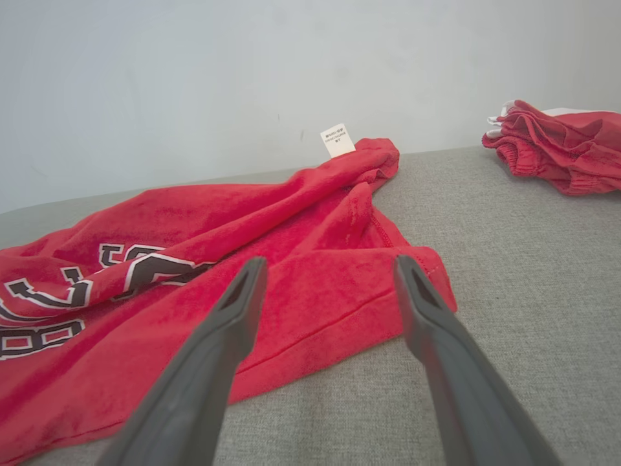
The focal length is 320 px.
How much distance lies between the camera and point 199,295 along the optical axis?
0.666ft

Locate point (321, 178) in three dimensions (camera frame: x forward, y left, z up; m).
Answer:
(0.270, -0.009, 0.045)

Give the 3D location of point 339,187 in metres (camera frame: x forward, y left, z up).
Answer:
(0.276, -0.025, 0.039)

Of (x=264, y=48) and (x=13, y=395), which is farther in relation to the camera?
(x=264, y=48)

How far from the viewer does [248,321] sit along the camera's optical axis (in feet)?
0.290

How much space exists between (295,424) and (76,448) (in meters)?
0.114

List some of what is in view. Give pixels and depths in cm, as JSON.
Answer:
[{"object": "red hem", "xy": [341, 310], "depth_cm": 16.6}]

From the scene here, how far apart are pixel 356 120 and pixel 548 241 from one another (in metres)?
0.401

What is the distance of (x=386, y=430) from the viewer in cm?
13.1

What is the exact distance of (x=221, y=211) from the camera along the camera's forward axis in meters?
0.241

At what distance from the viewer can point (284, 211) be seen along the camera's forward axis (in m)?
0.248

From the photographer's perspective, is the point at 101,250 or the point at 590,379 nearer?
the point at 590,379

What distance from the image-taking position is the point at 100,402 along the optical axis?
15.9 centimetres

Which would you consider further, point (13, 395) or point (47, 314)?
point (47, 314)

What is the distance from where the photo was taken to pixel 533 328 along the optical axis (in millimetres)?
152

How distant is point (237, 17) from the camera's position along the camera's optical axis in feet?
1.634

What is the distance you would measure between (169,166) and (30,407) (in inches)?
20.90

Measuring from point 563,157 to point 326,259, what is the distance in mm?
211
